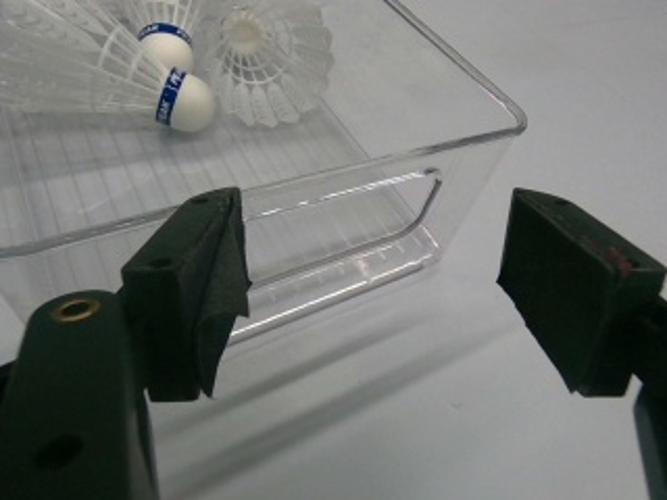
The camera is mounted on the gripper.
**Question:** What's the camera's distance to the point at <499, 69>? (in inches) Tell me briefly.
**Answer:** In camera coordinates, the point at <499, 69> has a depth of 13.2 in.

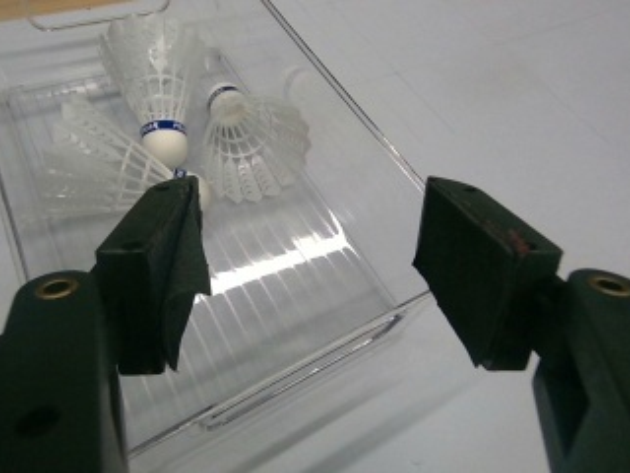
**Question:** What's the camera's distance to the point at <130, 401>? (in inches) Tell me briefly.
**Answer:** In camera coordinates, the point at <130, 401> has a depth of 7.3 in.

